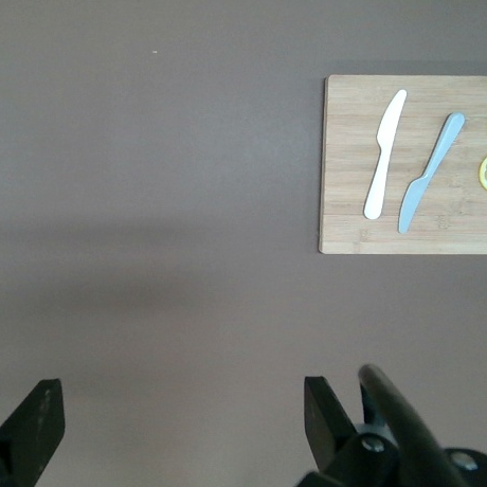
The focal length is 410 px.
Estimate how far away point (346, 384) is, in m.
0.601
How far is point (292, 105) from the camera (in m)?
0.550
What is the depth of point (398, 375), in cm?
60.0
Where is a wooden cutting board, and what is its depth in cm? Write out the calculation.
Position in the image: (460, 219)
Edges: (433, 76), (433, 253)
Span in the image = 253 − 76 = 177 px
True span ≈ 23.6 cm
Depth = focal length × true span ÷ span in the image = 410 × 23.6 ÷ 177 = 54.7 cm
